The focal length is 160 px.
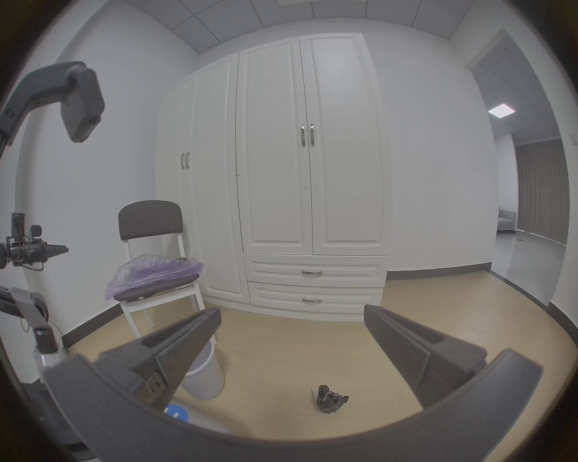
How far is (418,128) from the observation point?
95.8 cm

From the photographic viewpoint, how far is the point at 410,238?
116.2cm

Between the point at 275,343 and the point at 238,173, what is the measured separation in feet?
3.094

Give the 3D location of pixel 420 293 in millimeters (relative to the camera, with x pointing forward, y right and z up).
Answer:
(977, 1065, -504)

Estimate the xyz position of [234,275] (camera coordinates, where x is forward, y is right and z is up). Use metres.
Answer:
(0.937, -0.348, -0.278)

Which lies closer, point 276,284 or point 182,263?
point 182,263

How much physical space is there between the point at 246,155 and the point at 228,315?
101.3 cm

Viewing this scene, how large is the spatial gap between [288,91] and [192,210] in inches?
35.86

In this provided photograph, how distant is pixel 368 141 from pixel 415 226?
0.964 metres

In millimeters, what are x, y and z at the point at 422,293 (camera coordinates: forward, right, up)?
(977, 1083, -506)

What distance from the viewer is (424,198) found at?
3.479 feet

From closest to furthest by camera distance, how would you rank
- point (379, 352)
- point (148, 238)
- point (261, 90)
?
1. point (379, 352)
2. point (261, 90)
3. point (148, 238)

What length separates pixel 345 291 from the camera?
2.605 ft

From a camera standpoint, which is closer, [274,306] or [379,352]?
[379,352]

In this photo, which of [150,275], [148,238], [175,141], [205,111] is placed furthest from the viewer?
[148,238]

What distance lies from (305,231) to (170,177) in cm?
101.8

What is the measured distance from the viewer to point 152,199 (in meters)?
0.997

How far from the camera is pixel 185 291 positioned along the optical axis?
23.10 inches

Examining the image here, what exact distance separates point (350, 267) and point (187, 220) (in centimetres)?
105.2

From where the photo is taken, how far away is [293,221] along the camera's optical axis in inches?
30.93

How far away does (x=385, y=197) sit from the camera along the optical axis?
0.663 m

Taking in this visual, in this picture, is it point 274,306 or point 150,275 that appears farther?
point 274,306

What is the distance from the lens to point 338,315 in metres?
0.836
